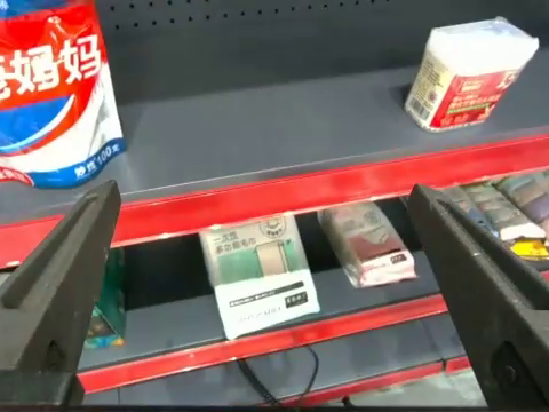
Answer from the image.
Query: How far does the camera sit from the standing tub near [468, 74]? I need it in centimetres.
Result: About 36.0 centimetres.
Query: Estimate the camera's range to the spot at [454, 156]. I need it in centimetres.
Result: About 39.7 centimetres.
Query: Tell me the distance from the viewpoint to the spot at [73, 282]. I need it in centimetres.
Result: About 8.7 centimetres.
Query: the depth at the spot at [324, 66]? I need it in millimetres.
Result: About 480 millimetres.
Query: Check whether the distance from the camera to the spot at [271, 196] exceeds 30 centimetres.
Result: Yes.
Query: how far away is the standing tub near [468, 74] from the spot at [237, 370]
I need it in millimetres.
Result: About 896 millimetres.
